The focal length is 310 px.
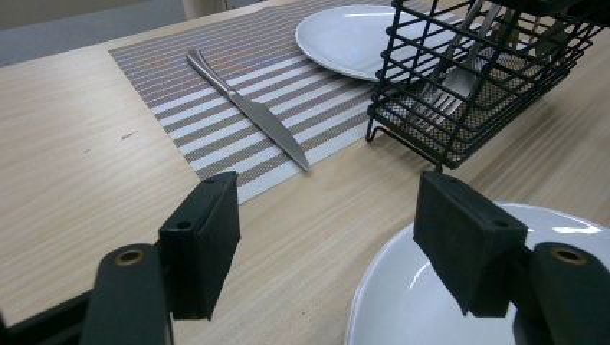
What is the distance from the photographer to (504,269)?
69mm

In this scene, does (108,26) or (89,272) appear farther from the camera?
(108,26)

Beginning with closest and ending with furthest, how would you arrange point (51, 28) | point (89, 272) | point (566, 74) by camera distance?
point (89, 272)
point (566, 74)
point (51, 28)

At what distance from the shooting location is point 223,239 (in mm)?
87

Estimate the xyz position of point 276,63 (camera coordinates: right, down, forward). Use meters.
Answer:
(-0.031, -0.125, 0.355)

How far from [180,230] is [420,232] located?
0.234ft

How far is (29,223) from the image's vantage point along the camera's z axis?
20.6 centimetres

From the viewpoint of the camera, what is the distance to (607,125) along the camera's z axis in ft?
0.944

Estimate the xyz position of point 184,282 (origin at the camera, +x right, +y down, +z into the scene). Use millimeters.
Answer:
(-27, 25, 71)

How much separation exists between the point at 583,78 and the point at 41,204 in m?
0.529

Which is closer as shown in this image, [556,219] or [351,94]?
[556,219]

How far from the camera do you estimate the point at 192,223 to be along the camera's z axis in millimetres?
71

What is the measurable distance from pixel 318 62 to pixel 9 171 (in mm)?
284

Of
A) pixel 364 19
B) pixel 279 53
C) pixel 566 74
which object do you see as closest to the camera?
pixel 566 74

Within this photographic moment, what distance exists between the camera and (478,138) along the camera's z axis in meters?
0.215

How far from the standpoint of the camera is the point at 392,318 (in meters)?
0.159

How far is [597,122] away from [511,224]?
0.325 m

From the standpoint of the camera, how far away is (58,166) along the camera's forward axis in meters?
0.242

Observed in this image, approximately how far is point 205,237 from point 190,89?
28.0cm

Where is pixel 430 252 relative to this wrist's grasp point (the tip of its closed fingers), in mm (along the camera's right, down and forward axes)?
(28, 16, -21)

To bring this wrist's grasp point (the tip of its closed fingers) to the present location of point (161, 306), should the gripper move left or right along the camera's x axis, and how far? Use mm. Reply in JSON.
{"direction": "left", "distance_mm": 33}

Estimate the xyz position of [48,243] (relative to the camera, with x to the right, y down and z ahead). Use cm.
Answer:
(-16.3, 4.5, 19.6)

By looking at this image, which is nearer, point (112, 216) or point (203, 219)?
point (203, 219)

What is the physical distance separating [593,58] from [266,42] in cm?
40.3

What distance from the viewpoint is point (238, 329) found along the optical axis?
16.4 centimetres

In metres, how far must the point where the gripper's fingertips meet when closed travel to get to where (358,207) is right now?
0.111

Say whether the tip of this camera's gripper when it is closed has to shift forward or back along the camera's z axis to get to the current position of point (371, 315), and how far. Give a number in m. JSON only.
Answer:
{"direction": "forward", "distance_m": 0.039}
